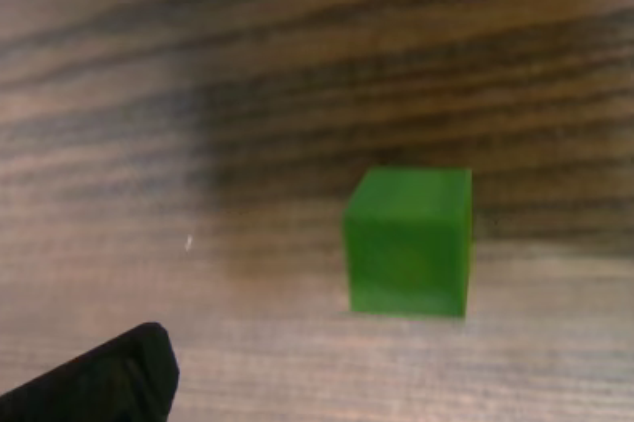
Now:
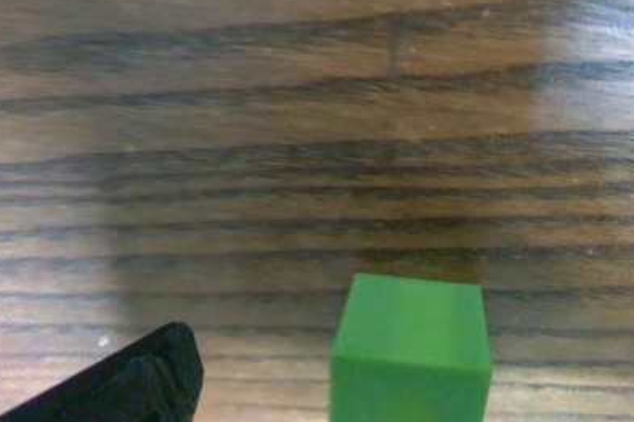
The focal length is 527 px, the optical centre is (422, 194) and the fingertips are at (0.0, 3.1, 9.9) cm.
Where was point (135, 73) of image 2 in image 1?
[184, 24]
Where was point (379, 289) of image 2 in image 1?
[384, 178]
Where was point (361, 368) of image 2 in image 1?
[368, 228]
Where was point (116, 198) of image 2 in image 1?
[184, 125]
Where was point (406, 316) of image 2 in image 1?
[403, 193]
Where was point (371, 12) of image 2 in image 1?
out of view
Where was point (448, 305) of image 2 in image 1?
[439, 183]
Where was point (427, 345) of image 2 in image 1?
[418, 210]
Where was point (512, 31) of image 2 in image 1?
out of view
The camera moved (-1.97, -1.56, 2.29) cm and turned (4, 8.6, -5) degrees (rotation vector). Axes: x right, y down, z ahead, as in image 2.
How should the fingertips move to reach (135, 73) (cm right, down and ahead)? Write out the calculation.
Same point in image 1: (184, 24)
Lens distortion: small
With the camera's turn undone = (184, 24) rotated by (-4, -8.6, 5) degrees = (104, 27)
Shift in y = 27 - 73 = -46 px
Pixels from centre = 27 - 194 = -167 px
Depth = (focal length * move down - pixels from centre * move ahead) / shift = (527 * (-1.56) - (-167) * 2.29) / (-46) = (-822.12 - (-382.43)) / (-46) = -439.69 / (-46) = 9.6 cm
Right of the camera = (x - centre x) * depth / focal length = (135 - 422) * 9.6 / 527 = -5.2 cm
Down from the camera = (y - centre y) * depth / focal length = (73 - 194) * 9.6 / 527 = -2.2 cm
From the fingertips = (right, down, depth) - fingertips = (-5.2, -2.2, 9.6) - (0.0, 3.1, 9.9) = (-5.2, -5.3, -0.3) cm
Is that point where the fingertips would close? no
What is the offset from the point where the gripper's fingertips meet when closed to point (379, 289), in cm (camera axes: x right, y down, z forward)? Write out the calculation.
Same point in image 1: (384, 178)
Lens distortion: small
With the camera's turn undone = (384, 178) rotated by (-4, -8.6, 5) degrees = (303, 208)
Shift in y = 208 - 289 = -81 px
Pixels from centre = 208 - 194 = 14 px
Depth = (focal length * move down - pixels from centre * move ahead) / shift = (527 * (-1.56) - 14 * 2.29) / (-81) = (-822.12 - 32.06) / (-81) = -854.18 / (-81) = 10.5 cm
Right of the camera = (x - centre x) * depth / focal length = (379 - 422) * 10.5 / 527 = -0.9 cm
Down from the camera = (y - centre y) * depth / focal length = (289 - 194) * 10.5 / 527 = 1.9 cm
From the fingertips = (right, down, depth) - fingertips = (-0.9, 1.9, 10.5) - (0.0, 3.1, 9.9) = (-0.9, -1.2, 0.6) cm
Is that point where the fingertips would close? maybe
